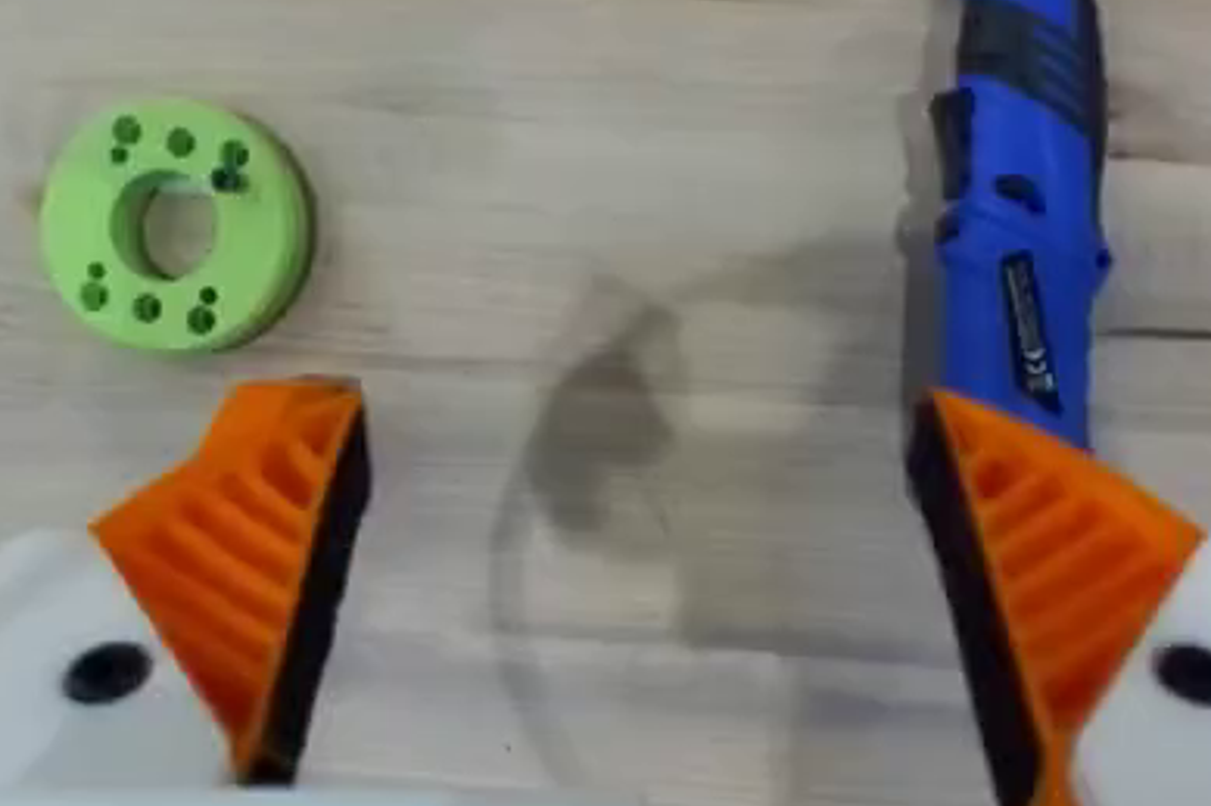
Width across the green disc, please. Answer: 0.091 m
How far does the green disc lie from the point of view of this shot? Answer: 0.386 m
